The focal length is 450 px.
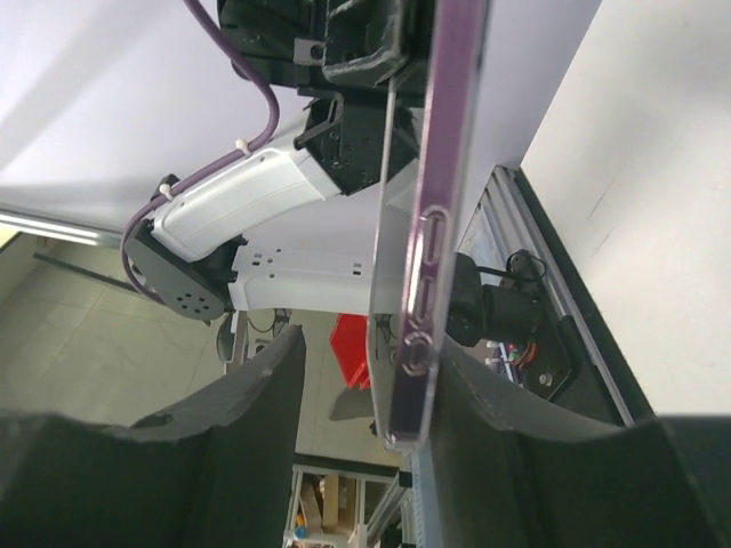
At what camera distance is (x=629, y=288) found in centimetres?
37.2

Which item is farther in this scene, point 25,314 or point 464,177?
point 25,314

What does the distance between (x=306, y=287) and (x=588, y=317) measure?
0.898 feet

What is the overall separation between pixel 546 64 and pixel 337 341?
628 mm

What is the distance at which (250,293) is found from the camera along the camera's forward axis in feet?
1.456

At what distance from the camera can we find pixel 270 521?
88 mm

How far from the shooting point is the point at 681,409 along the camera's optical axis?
0.985ft

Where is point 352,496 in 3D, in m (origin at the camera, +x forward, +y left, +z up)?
(2.587, 0.084, -1.262)

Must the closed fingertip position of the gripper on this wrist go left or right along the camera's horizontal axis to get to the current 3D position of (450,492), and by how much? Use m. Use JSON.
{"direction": "right", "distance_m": 0.018}

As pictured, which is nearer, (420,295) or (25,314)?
(420,295)

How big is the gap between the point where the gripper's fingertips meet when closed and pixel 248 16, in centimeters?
19.9

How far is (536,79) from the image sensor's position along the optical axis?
2.093ft

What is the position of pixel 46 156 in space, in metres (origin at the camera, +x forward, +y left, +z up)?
(0.731, 0.531, 0.203)

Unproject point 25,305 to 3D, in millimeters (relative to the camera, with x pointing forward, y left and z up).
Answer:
(2912, 2251, -170)

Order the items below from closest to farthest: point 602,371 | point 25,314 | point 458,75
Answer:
1. point 458,75
2. point 602,371
3. point 25,314

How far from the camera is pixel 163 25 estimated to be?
1.961ft

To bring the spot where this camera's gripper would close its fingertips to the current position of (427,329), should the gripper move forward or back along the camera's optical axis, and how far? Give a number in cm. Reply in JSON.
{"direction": "back", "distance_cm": 4.6}

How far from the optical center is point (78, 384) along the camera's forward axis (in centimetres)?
258.7

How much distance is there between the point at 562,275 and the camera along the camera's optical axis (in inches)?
18.99

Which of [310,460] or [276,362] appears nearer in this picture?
[276,362]

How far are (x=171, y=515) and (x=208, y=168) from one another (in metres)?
0.339

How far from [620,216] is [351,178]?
25.6 cm

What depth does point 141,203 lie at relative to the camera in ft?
2.580

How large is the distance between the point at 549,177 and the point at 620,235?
171 millimetres

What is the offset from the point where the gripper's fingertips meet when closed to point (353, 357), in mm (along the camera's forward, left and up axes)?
(763, 26, -142)

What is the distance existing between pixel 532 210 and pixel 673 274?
0.277 m

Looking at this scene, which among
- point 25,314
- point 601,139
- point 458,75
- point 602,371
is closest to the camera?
point 458,75
